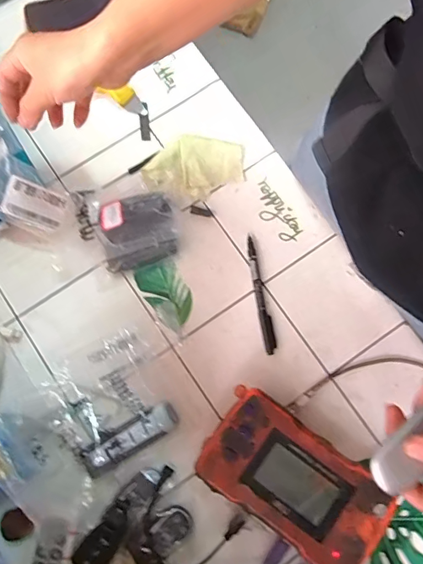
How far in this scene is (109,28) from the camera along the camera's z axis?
1.017 ft

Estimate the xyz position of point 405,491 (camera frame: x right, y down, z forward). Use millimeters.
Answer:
(128, 138, 265)

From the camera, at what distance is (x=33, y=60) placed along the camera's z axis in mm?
338

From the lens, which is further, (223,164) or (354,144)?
(223,164)

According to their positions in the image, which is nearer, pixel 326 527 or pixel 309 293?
pixel 326 527

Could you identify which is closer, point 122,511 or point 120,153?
point 122,511

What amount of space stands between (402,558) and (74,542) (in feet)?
1.021

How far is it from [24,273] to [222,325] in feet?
0.729

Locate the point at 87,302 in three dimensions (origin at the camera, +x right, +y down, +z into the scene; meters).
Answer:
(-0.131, 0.022, 0.446)

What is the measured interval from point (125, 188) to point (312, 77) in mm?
294

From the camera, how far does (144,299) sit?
44.9 centimetres

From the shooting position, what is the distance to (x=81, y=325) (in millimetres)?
440

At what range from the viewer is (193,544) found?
37.6cm

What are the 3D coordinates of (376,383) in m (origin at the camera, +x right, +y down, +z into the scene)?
(0.169, 0.104, 0.420)

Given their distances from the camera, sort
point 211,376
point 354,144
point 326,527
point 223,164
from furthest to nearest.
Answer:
point 223,164 > point 211,376 > point 326,527 > point 354,144

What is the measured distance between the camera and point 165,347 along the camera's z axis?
1.429 feet

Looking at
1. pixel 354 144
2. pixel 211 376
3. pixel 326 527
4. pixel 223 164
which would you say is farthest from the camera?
pixel 223 164

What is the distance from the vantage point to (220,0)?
0.989ft

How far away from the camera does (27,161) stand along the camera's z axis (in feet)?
1.477

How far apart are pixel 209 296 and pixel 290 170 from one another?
17.0 centimetres

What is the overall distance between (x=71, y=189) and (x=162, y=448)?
29.7 cm

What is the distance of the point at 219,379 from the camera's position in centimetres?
42.7

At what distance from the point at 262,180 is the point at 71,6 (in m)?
0.319
